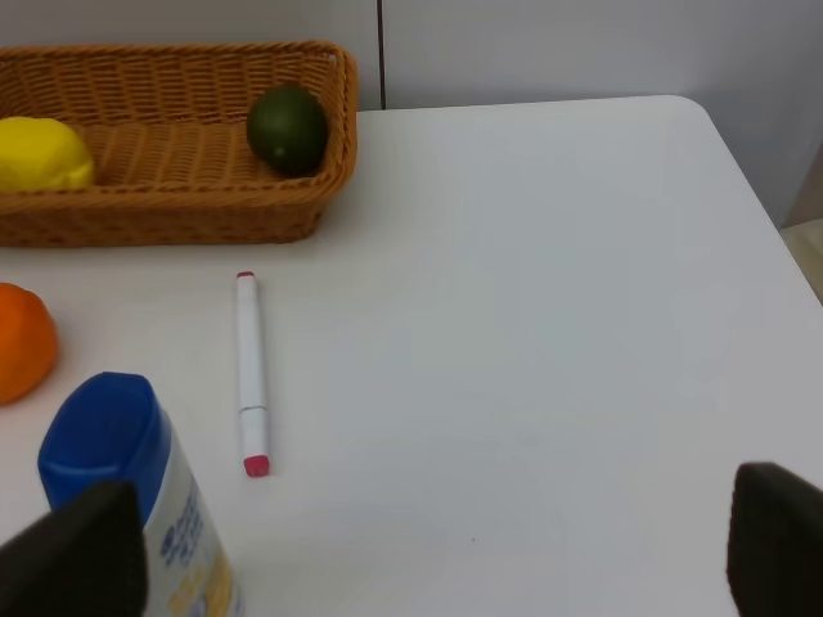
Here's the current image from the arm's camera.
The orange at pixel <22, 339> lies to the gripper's left.
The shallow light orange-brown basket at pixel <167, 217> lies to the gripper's left.
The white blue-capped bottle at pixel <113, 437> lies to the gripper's left.
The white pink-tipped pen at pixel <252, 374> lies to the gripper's left.
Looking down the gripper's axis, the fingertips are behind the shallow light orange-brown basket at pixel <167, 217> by forty centimetres.
